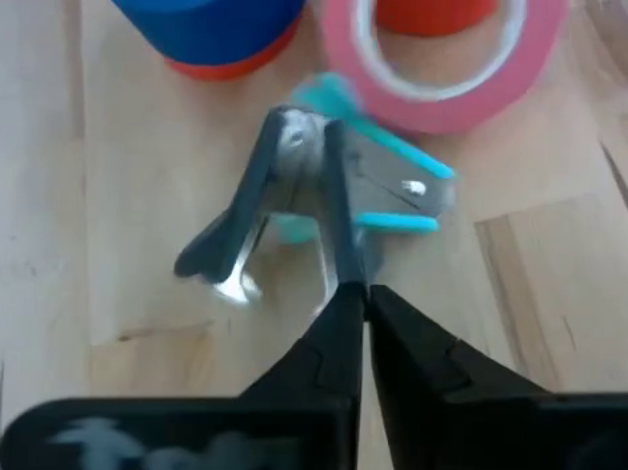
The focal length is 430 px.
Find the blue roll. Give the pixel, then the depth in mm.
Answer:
(207, 29), 124 mm

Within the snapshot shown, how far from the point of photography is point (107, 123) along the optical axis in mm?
171

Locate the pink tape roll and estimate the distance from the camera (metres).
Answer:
[442,57], 0.148 metres

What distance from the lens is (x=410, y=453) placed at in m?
0.075

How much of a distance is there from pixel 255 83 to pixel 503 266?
10.7 centimetres

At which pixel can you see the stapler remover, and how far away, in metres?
(308, 197), 0.126 metres

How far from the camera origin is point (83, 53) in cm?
18.3

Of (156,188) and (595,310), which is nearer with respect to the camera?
(595,310)

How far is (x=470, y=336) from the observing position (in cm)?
12.4

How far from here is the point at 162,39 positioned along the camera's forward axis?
13.3 centimetres

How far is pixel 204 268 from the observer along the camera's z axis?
0.133m

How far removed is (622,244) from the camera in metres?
0.122

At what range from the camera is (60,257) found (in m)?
0.160

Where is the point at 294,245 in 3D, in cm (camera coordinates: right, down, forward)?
(-0.6, 0.3, 14.2)

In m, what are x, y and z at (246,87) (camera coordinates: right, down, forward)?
(-0.025, -0.055, 0.162)

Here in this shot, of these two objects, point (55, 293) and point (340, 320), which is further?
point (55, 293)

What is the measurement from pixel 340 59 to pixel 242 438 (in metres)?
0.105

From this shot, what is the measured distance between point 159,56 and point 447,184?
123 mm

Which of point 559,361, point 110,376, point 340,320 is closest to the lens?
point 340,320

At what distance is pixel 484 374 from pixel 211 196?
0.374 ft
